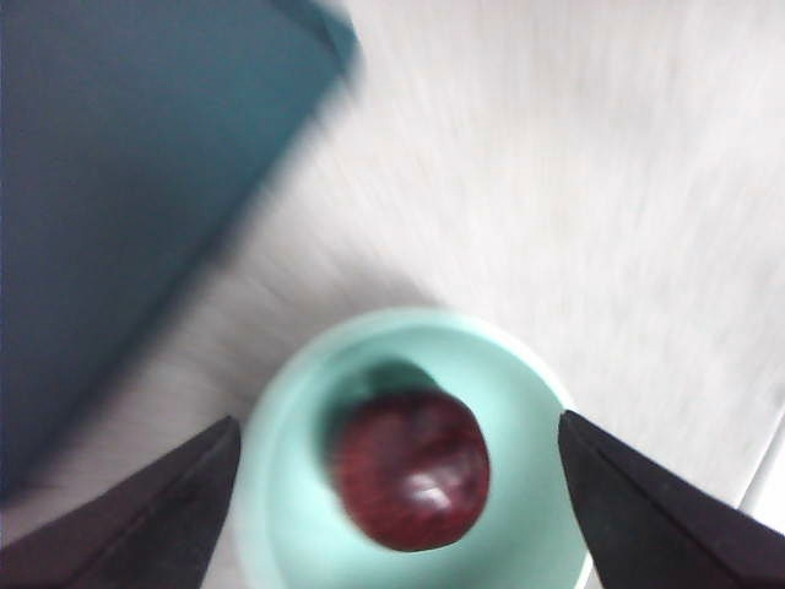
distance from camera to the red apple? Answer in cm. Answer: 18.3 centimeters
how much do we shift the wrist sideways to center the fingers on the red apple
Answer in cm. Answer: Right: 0.2 centimeters
From the wrist camera's point of view, how high or low is the red apple relative to the gripper's aim? Answer in cm. Answer: Down: 4.6 centimeters
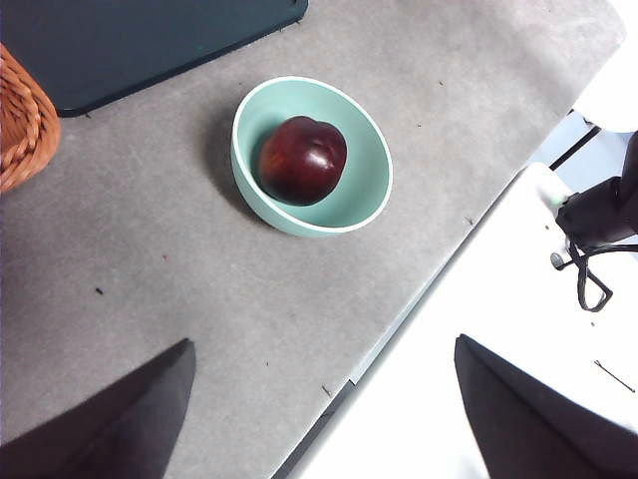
distance from camera to the red apple? Answer in cm. Answer: 30.3 centimeters
how much do we shift the wrist sideways to center the fingers on the bowl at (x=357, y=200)
Answer in cm. Answer: Right: 2.2 centimeters
From the wrist camera's point of view, how high or low is the red apple relative to the gripper's aim? Answer in cm. Answer: Up: 1.7 centimeters
